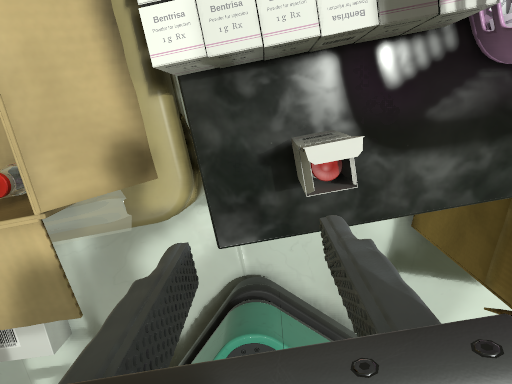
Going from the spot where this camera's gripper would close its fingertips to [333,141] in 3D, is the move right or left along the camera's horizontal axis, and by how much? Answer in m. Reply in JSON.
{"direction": "right", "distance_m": 0.046}

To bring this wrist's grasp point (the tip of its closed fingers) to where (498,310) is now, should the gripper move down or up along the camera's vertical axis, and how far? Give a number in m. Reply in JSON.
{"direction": "down", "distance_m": 0.140}

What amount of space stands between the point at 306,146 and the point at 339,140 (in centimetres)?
2.0

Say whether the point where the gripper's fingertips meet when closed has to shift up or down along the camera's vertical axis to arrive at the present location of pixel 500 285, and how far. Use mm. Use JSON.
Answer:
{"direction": "down", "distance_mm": 98}

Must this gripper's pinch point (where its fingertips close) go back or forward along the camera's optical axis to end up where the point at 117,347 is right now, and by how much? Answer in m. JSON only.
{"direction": "back", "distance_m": 0.081}

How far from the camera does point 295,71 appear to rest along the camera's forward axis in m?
0.296

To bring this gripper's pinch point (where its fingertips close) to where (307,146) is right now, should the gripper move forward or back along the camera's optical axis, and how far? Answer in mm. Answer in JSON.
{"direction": "forward", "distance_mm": 33}

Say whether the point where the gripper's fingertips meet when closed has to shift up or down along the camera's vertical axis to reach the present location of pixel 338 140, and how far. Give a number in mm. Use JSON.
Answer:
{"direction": "up", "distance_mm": 61}

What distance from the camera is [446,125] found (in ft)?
0.996

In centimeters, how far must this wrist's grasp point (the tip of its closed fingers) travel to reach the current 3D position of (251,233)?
14.7

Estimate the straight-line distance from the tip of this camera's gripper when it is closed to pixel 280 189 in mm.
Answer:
142

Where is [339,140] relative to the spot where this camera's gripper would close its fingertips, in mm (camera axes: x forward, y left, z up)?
(29, -49, 61)

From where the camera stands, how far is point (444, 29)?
0.939ft

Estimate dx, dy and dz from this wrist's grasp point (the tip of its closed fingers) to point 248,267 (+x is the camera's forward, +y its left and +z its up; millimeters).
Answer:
(648, 18, -145)

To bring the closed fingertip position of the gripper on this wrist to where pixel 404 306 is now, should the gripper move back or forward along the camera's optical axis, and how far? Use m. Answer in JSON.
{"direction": "back", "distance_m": 0.089}

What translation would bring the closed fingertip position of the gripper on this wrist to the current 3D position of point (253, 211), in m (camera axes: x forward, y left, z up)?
(0.142, 0.003, 0.013)

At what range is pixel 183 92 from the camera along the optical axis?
11.92 inches

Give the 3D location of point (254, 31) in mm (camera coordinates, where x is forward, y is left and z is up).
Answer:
(227, 1, 101)
